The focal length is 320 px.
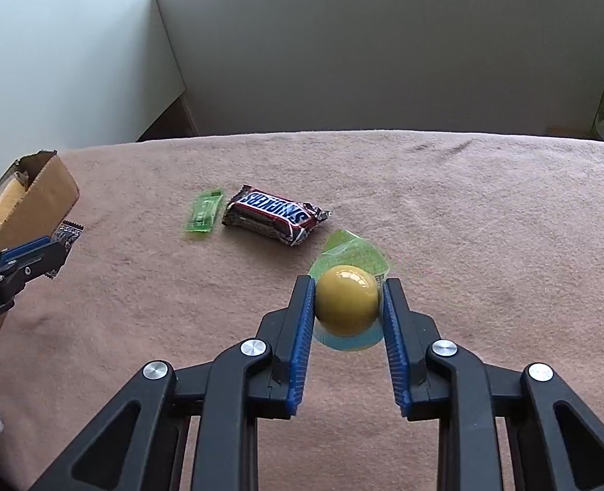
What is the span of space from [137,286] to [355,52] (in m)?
0.633

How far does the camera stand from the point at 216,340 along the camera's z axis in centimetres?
19.2

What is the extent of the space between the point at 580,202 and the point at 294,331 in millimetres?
244

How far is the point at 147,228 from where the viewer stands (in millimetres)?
267

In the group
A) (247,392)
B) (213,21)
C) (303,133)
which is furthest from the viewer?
(213,21)

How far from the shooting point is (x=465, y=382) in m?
0.064

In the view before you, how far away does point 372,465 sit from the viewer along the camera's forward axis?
128mm

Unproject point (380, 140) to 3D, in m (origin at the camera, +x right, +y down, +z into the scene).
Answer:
(0.070, -0.094, 0.275)

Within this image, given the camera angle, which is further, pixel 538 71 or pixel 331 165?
pixel 538 71

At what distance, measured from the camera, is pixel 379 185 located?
24.0 centimetres

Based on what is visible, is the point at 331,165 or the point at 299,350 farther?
the point at 331,165

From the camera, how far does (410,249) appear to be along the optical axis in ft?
0.659

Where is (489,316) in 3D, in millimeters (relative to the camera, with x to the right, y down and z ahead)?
(105, 44, 161)

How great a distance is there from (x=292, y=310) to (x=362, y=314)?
0.088 ft

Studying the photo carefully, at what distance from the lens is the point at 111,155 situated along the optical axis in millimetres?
369

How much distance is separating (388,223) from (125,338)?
20.6 centimetres

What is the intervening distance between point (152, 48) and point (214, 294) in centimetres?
73.9

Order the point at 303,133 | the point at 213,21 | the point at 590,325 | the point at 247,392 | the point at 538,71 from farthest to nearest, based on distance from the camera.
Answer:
the point at 213,21
the point at 538,71
the point at 303,133
the point at 590,325
the point at 247,392

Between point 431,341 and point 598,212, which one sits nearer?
point 431,341

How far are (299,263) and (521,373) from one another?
0.160m

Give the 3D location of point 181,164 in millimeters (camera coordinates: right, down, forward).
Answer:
(-128, -81, 316)

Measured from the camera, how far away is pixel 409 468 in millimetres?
122

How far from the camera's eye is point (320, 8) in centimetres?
54.1
